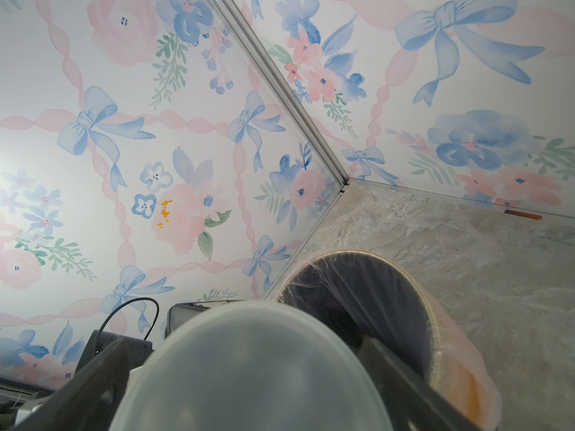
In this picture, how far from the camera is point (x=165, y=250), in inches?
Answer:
~24.1 inches
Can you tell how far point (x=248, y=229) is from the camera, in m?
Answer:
~0.754 metres
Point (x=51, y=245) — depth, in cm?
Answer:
~45.9 centimetres
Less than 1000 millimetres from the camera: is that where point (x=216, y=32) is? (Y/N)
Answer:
Y
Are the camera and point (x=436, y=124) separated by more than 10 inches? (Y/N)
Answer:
Y
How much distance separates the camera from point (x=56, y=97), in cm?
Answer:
~41.1 centimetres
